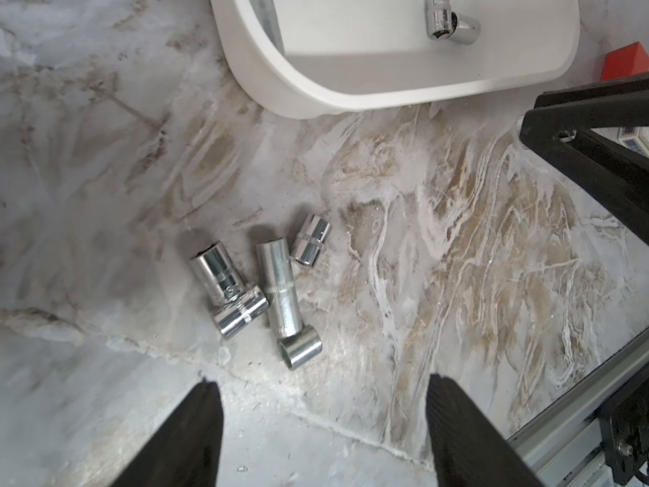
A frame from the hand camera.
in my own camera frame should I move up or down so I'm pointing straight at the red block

Up

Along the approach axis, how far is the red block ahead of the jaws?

32.1 cm

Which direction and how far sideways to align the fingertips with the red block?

30.6 cm right

